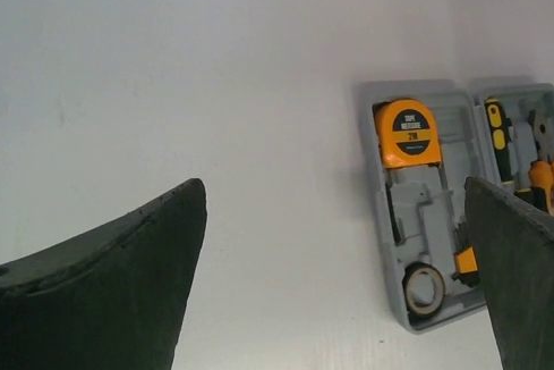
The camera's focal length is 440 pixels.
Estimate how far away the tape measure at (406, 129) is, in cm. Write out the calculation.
Physical span ≈ 5.7 cm
Opposite edges: (402, 99), (412, 165)
Span in the image = √((412 - 402)² + (165 - 99)²) = 67 px
Distance = focal length × physical span / span in the image = 440 × 5.7 / 67 = 37.4 cm
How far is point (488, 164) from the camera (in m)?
0.420
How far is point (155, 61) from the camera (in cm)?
32.4
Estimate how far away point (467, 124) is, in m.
0.423
